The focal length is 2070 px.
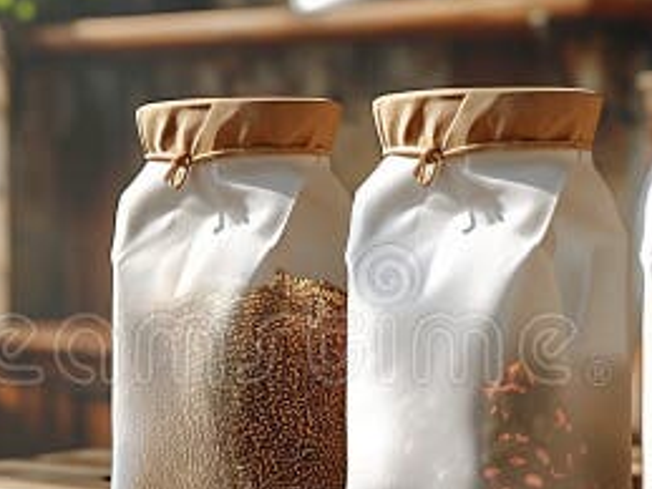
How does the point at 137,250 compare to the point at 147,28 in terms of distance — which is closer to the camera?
the point at 137,250

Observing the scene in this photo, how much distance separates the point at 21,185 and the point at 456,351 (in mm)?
2611

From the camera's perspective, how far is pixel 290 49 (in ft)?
11.2

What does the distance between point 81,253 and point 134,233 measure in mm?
2512

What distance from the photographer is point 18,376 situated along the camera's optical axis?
125 inches

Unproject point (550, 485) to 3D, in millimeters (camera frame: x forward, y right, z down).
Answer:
(865, 93, 100)

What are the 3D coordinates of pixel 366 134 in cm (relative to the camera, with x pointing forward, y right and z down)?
(323, 6, -17)

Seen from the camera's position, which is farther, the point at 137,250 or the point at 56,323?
the point at 56,323

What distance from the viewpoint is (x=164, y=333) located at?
37.2 inches

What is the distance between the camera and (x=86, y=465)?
1.38m

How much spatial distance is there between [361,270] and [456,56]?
2.38 m

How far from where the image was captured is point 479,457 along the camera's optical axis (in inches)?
34.0

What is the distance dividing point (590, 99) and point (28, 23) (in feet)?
8.53

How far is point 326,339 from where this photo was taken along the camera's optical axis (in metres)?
0.94

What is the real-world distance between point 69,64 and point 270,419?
2.59 metres

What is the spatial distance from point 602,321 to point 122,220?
0.23m

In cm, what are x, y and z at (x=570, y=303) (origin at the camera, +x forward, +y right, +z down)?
(87, 10, 2)

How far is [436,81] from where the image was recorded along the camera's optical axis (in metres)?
3.25

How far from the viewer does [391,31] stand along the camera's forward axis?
10.1 feet

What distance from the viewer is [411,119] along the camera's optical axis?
2.94 ft
